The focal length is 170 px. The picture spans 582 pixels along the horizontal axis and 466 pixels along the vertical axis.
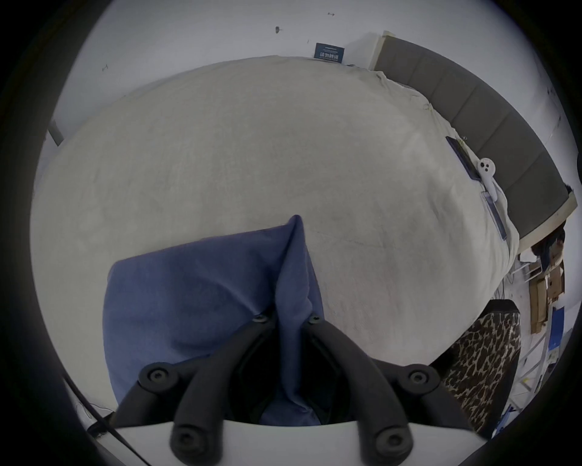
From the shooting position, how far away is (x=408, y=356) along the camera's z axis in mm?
127

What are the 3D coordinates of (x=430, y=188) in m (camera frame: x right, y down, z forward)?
(0.238, -0.078, 0.225)

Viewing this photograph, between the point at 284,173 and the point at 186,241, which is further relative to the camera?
the point at 284,173

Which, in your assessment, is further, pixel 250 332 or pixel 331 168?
pixel 331 168

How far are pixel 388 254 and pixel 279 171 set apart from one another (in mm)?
156

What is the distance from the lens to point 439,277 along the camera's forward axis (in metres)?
0.166

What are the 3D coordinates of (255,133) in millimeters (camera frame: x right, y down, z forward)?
(-52, -143, 217)

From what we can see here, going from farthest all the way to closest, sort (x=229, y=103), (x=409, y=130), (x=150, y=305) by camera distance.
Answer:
(x=409, y=130)
(x=229, y=103)
(x=150, y=305)

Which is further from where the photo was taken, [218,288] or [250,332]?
[218,288]

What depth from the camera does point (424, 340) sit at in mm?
134

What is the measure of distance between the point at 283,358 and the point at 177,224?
15.6 centimetres

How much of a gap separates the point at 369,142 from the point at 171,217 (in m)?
0.309

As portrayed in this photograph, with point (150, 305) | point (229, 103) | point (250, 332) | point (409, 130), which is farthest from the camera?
point (409, 130)

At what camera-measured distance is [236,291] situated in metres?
0.129

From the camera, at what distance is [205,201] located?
16.7cm

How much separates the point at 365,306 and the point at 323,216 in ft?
0.330

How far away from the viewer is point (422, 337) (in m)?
0.135

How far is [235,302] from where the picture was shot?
0.127m

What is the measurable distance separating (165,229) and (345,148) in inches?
10.12

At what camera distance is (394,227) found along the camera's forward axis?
184 millimetres

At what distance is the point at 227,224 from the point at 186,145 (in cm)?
15.3

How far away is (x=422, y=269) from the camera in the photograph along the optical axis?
0.550 ft

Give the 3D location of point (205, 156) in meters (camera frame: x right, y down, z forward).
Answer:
(-0.111, -0.100, 0.192)
